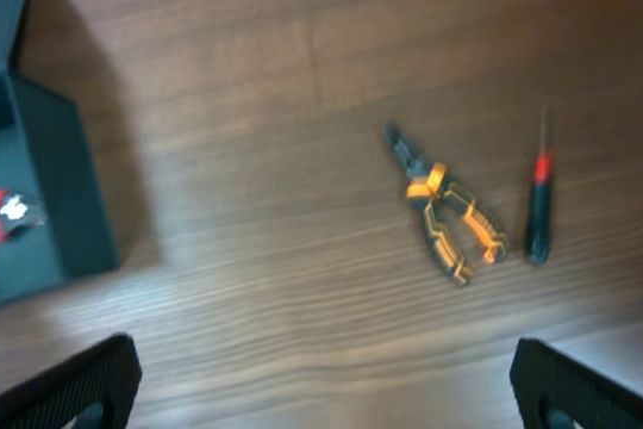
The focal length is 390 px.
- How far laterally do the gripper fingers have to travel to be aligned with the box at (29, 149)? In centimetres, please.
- left by 24.0 cm
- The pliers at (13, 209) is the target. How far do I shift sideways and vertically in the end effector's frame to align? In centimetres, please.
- left by 30.6 cm, then down by 7.9 cm
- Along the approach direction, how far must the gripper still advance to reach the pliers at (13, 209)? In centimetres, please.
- 26.6 cm
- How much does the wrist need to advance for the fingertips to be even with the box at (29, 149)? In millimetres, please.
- 227 mm
